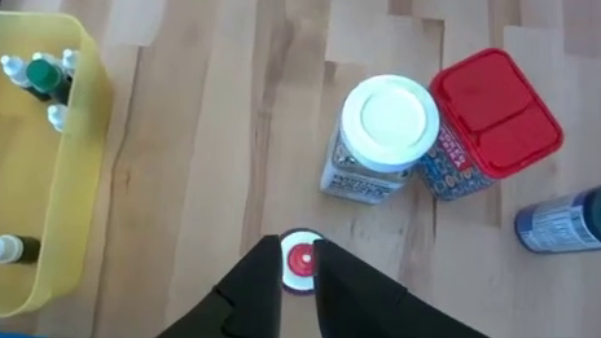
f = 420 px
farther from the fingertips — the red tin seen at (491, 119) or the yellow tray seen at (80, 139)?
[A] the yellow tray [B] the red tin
A
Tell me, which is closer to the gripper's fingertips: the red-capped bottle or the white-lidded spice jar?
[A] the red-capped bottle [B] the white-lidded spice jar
A
